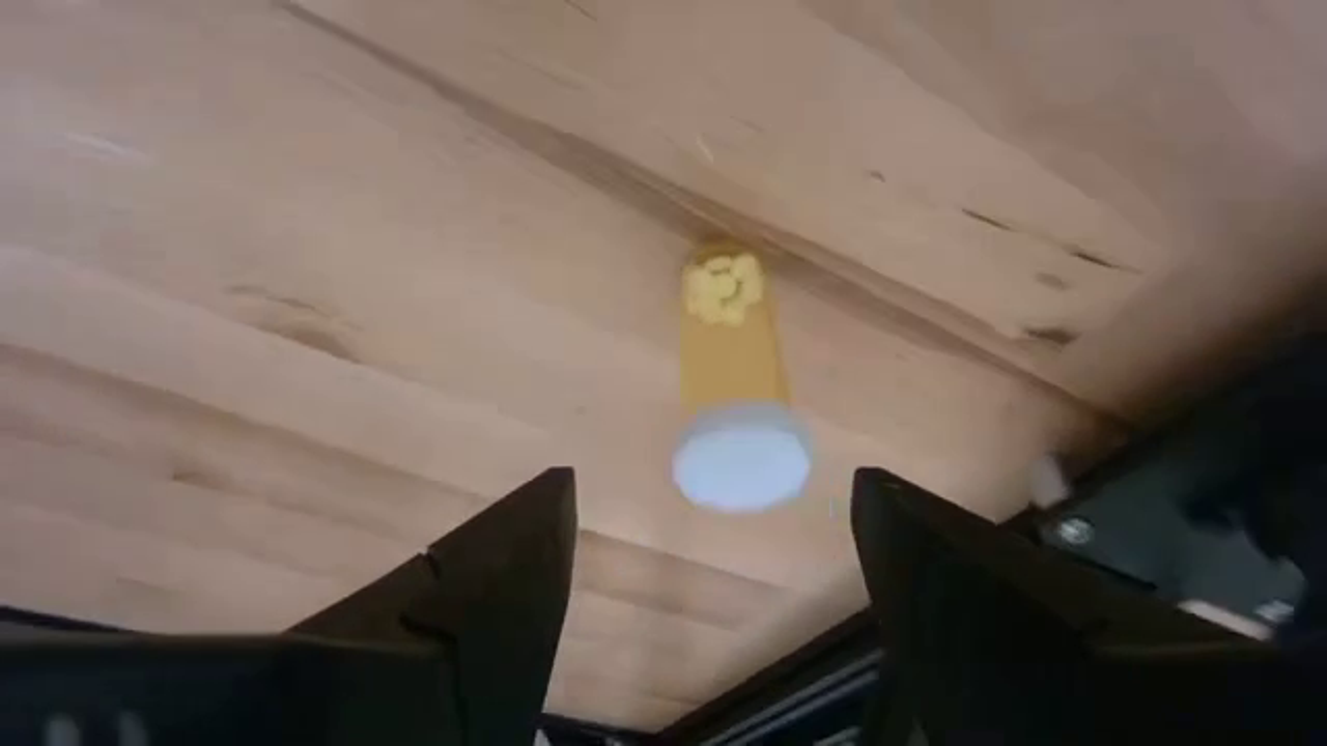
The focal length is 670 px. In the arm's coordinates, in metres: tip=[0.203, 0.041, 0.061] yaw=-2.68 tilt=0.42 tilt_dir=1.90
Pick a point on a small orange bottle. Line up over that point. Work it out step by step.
Small orange bottle: pixel (730, 394)
Spot straight below the gripper: (720, 413)
Offset right in the image ≈ 0.002 m
Offset up in the image ≈ -0.002 m
Image right, in the arm's axes = (cos(yaw), sin(yaw)) = (cos(-2.68), sin(-2.68)) = (-0.895, -0.445)
Image up, in the arm's axes = (-sin(yaw), cos(yaw)) = (0.445, -0.895)
Move = offset right * image right + offset up * image up = 0.002 * (-0.895, -0.445) + (-0.002) * (0.445, -0.895) = (-0.003, 0.001) m
Target = tip + move = (0.203, 0.041) + (-0.003, 0.001) = (0.200, 0.042) m
Length of the move = sqrt((-0.003)^2 + 0.001^2) = 0.003 m
Lined up before the move (within 0.02 m)? 0.003 < 0.02, so yes
